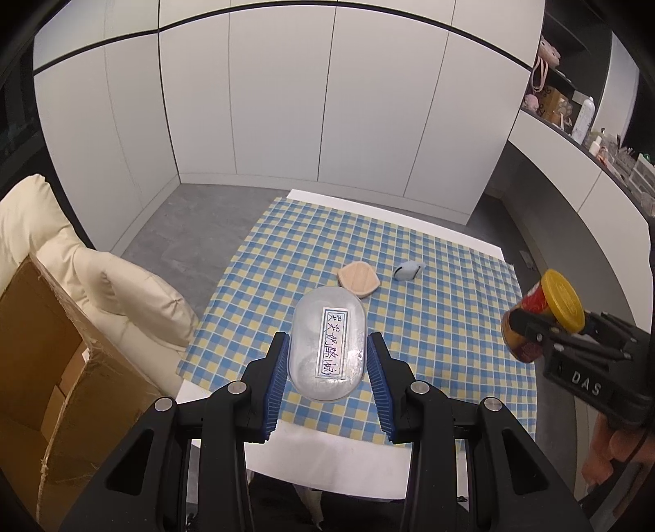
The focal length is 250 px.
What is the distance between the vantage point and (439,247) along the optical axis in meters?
0.492

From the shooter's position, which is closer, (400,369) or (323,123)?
(400,369)

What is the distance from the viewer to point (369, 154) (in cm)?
111.8

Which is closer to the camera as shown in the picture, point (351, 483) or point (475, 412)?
point (475, 412)

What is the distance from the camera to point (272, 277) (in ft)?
1.327

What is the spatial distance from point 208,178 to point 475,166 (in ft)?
4.939

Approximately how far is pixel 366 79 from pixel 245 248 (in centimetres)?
93.4

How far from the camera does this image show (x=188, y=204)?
122.9 cm

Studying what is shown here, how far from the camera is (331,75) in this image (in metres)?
0.822

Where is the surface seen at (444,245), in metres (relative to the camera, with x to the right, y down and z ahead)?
(0.257, -0.067, 0.498)

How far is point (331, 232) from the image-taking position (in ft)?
1.587

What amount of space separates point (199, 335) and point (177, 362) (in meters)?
0.079

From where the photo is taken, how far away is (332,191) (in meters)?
1.323

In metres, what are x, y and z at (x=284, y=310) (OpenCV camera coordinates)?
(-0.061, 0.051, 0.369)

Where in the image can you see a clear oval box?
(327, 348)

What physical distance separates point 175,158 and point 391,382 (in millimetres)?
1659

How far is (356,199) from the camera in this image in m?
1.337

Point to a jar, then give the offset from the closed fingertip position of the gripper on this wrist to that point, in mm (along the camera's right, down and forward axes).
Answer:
(535, 300), offset (154, -17, 6)

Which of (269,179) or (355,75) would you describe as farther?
(269,179)
